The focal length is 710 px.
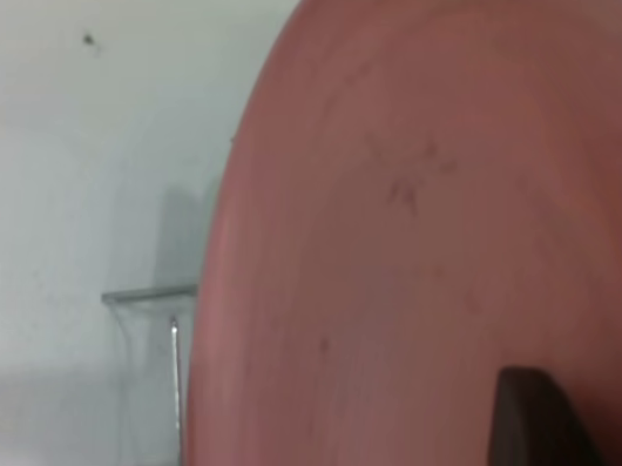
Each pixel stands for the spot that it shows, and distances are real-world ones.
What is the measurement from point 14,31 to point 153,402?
0.18 m

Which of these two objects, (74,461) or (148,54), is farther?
(148,54)

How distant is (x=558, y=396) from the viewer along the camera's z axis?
115mm

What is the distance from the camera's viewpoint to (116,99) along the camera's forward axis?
0.34 metres

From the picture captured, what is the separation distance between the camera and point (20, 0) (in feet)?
1.09

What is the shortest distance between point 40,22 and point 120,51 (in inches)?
1.47

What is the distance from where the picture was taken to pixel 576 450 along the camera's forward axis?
0.327ft

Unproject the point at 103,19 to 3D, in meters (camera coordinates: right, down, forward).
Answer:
(-0.100, -0.103, 0.349)

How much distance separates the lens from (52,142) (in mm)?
328

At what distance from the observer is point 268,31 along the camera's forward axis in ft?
1.27

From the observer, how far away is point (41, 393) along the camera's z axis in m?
0.31

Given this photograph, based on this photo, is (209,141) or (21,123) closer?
(21,123)

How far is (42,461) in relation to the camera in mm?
303

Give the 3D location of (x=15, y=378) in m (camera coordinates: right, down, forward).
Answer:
(-0.126, 0.062, 0.304)

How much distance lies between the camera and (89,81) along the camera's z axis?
0.34 metres

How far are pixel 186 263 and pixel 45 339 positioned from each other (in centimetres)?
7.2

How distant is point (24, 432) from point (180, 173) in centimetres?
13.7

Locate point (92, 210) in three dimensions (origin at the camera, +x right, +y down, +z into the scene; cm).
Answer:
(-10.1, -1.0, 33.0)

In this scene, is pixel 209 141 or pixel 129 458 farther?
pixel 209 141

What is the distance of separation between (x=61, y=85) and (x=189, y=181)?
7.3 centimetres

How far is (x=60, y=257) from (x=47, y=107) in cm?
7.0
